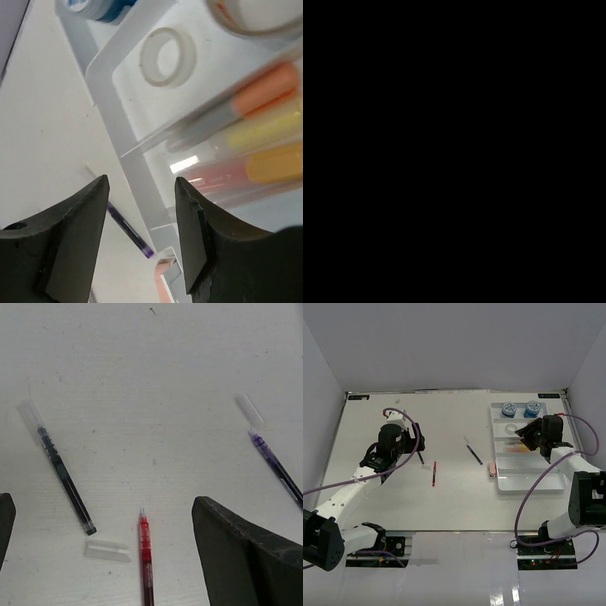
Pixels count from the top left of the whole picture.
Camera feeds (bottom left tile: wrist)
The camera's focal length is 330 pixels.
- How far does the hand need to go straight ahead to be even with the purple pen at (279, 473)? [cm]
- around 14.5 cm
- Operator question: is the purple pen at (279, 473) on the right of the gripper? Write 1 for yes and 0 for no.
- 1
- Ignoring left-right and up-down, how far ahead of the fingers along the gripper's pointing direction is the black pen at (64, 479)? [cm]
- around 10.4 cm
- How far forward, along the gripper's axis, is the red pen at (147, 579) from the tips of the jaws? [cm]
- around 3.2 cm
